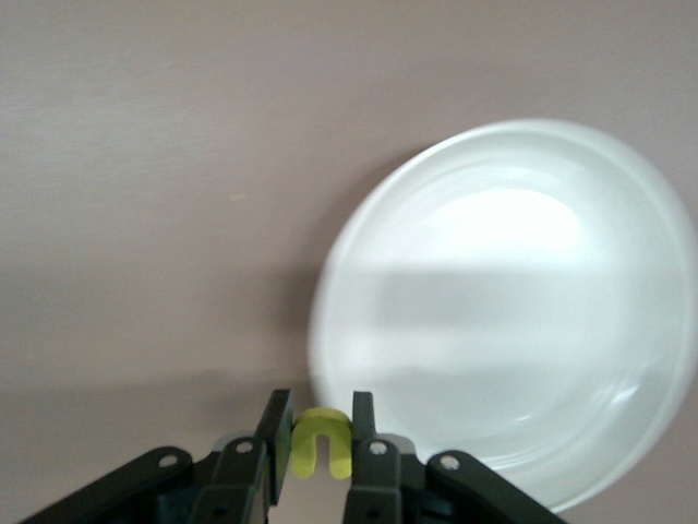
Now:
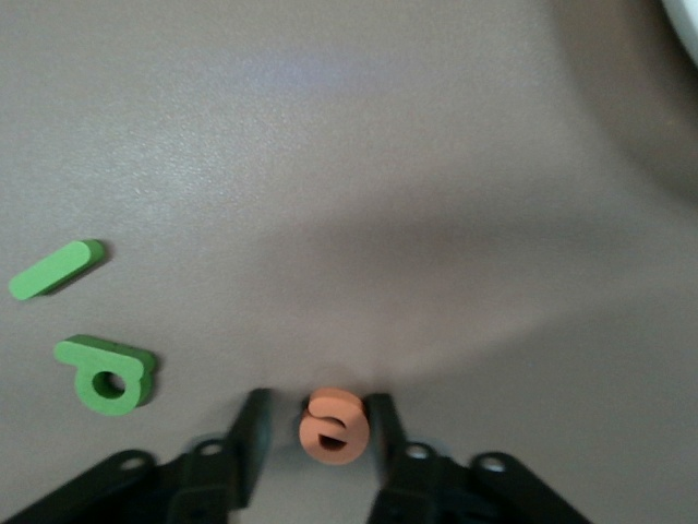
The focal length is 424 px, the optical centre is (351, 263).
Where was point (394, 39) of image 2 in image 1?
[176, 309]
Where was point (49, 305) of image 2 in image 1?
out of view
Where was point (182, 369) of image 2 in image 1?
out of view
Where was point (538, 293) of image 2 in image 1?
hidden
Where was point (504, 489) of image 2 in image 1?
on the gripper
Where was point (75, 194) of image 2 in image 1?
out of view
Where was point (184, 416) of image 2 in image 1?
out of view
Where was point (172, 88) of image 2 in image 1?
[5, 285]
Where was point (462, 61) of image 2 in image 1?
[216, 337]
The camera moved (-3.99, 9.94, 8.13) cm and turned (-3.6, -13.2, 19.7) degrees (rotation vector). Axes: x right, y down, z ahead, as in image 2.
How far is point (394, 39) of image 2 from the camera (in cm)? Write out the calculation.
In image 1: (176, 309)
Lens distortion: small
With the camera's turn undone = (176, 309) rotated by (3.6, 13.2, -19.7) degrees = (300, 317)
Shift in y = 317 - 39 = 278 px
Pixels from centre = 317 - 263 = 54 px
Depth = (focal length × move down - pixels from centre × move ahead) / shift = (424 × 9.94 - 54 × 8.13) / 278 = (4214.56 - 439.02) / 278 = 3775.54 / 278 = 13.6 cm
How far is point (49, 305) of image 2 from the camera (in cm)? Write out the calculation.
In image 1: out of view, so can't triangulate
Depth by eye ≈ 15.2 cm
